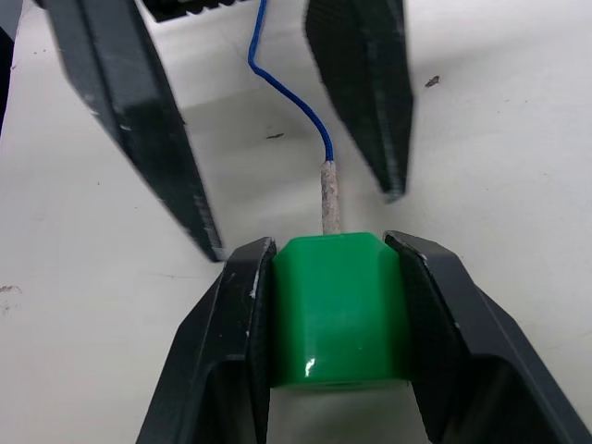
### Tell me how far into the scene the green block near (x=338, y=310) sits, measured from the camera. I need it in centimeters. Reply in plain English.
The range from the camera to the green block near (x=338, y=310) is 7.0 centimeters.

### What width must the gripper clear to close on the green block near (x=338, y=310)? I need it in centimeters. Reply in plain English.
To grasp the green block near (x=338, y=310), the gripper must open about 2.8 centimeters.

